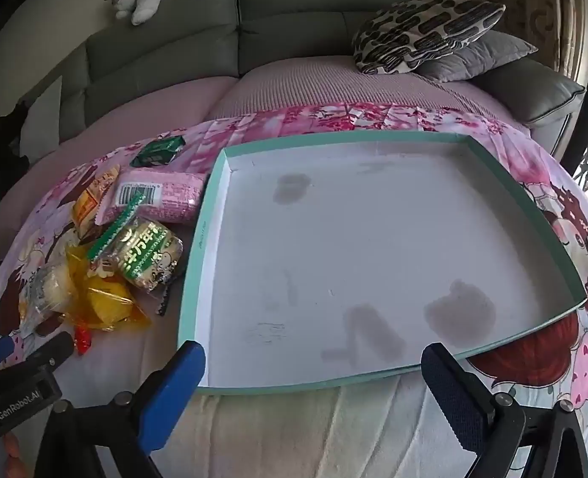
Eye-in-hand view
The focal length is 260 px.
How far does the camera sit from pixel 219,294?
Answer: The camera is 17.4 cm from pixel 219,294.
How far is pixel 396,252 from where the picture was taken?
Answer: Pixel 396,252 sits about 17.9 cm away.
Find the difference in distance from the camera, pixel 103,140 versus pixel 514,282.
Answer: Around 38.9 cm deeper.
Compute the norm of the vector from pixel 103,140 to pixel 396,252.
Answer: Looks like 75.1 cm.
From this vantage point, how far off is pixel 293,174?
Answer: Looks like 25.4 cm.
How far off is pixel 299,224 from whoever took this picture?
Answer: It's 20.7 cm away.
